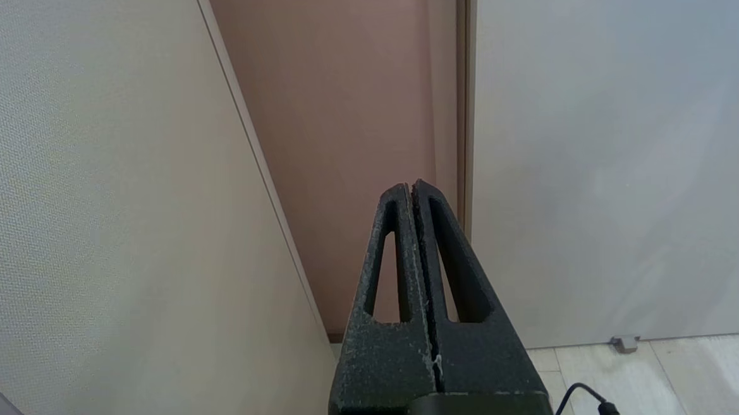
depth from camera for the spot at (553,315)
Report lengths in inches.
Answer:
The camera is 29.2 inches from the spot at (553,315).
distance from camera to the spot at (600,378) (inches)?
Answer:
29.6 inches from the camera.
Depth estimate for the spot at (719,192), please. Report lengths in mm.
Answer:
565 millimeters, roughly.
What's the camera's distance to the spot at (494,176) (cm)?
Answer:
It's about 59.4 centimeters away.
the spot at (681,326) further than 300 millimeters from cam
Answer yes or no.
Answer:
Yes.
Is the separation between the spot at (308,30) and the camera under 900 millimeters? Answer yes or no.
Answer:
Yes.
